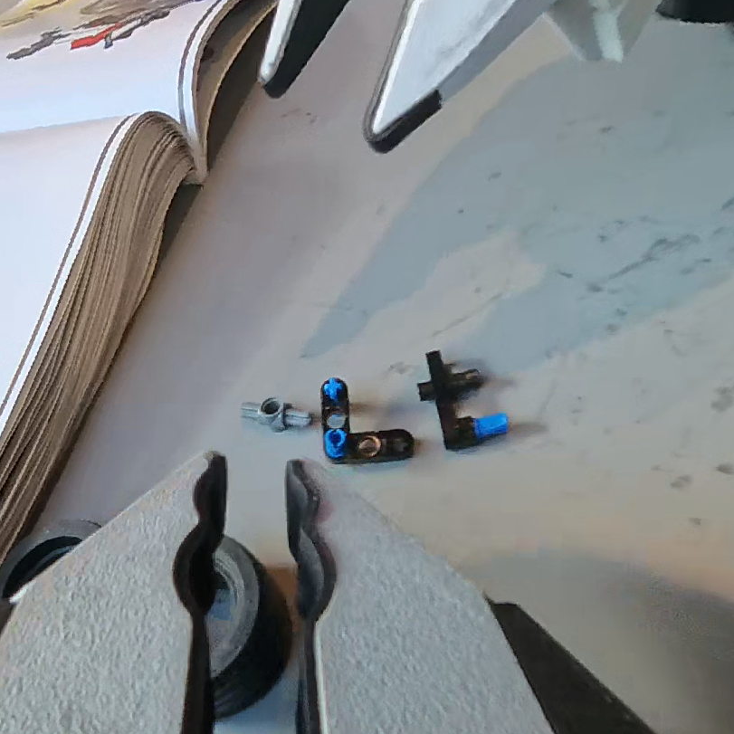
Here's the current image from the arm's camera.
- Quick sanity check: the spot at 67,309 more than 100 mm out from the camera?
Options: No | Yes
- Yes
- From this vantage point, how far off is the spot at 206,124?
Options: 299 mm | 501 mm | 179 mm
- 299 mm
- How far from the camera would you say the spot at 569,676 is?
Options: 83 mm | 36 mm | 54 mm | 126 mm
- 83 mm
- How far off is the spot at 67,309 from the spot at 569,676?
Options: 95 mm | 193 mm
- 193 mm
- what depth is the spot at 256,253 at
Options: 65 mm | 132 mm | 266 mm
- 266 mm
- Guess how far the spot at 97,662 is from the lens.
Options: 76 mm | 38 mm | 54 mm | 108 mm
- 76 mm
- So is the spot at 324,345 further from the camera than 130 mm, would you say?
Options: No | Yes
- Yes
